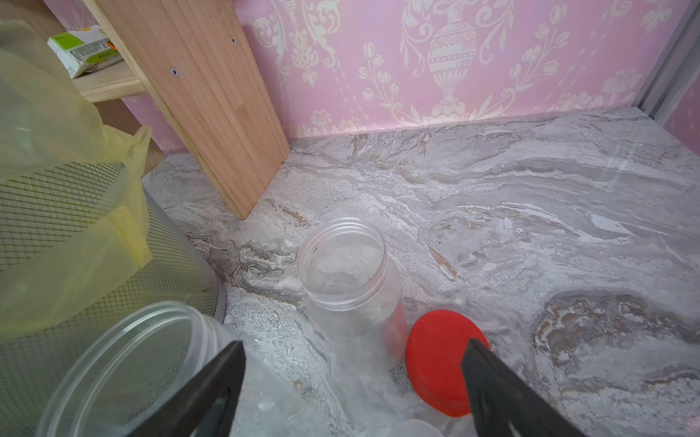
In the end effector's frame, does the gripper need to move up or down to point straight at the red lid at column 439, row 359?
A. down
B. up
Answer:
A
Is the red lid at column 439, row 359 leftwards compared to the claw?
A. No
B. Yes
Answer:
A
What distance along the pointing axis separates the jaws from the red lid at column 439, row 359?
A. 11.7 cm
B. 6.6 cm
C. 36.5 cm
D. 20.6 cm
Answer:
B
